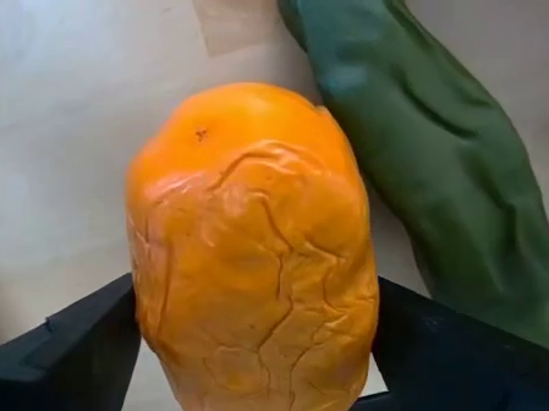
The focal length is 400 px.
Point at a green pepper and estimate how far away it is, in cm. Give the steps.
Location: (437, 144)
Edge pixels: (384, 201), (514, 128)
Apparent size = sqrt((514 - 384)**2 + (201 - 128)**2) = 149 px
Actual size ~ 3.1 cm
Distance from the camera = focal length * actual size / apparent size = 400 * 3.1 / 149 = 8.3 cm
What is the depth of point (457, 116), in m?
0.082
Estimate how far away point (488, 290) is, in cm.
9.6
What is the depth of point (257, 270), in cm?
7.3
